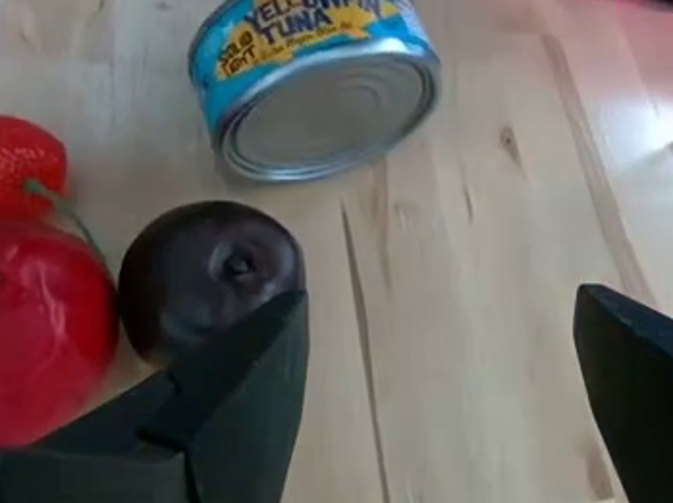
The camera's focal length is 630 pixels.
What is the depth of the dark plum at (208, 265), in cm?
18.2
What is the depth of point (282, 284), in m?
0.186
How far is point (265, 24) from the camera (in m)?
0.177
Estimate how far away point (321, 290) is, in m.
0.237
